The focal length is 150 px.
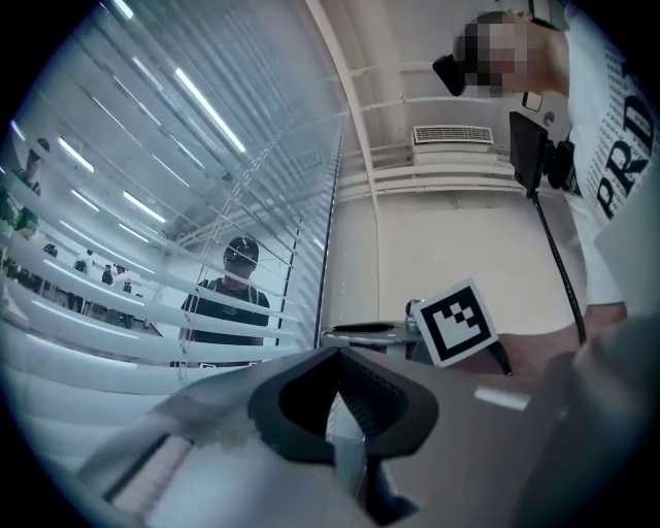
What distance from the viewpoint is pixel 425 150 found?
51.19 inches

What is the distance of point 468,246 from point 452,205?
623 millimetres

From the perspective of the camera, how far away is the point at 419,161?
4.626ft

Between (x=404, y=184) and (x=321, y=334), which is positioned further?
(x=404, y=184)

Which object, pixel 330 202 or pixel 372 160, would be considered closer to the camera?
pixel 330 202

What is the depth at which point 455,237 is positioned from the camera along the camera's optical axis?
1.501m

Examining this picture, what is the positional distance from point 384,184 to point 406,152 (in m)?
0.606

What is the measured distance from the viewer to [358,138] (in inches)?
34.04

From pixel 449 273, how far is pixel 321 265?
167.3cm

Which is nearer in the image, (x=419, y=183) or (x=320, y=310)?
(x=320, y=310)

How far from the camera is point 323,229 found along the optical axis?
0.868 ft

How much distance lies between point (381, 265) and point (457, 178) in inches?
53.45

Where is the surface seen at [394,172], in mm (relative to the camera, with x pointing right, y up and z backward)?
(662, 997, -1466)

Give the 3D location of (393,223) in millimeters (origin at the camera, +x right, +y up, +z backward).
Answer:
(737, 512, -1790)

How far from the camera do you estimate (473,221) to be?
149.5 centimetres

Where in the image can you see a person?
(235,298)

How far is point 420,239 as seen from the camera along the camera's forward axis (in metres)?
1.616

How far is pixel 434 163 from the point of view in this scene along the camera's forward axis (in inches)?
53.45
